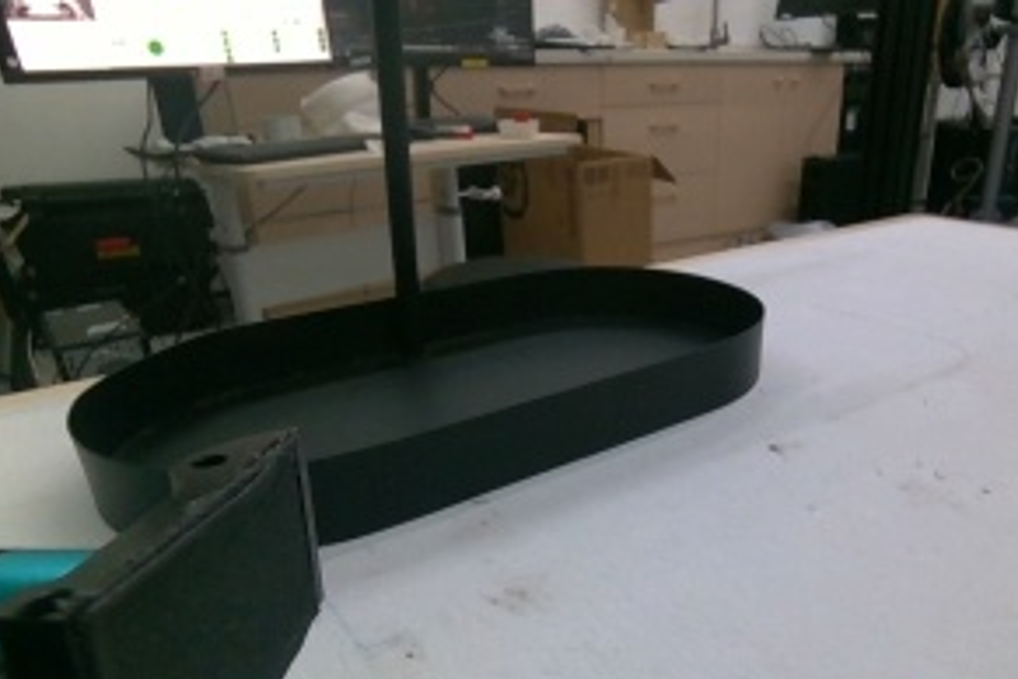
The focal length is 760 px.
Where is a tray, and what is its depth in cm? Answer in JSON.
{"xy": [456, 390], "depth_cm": 35.4}
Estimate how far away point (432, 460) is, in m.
0.249
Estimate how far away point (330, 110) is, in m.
1.687
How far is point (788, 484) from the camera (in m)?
0.270
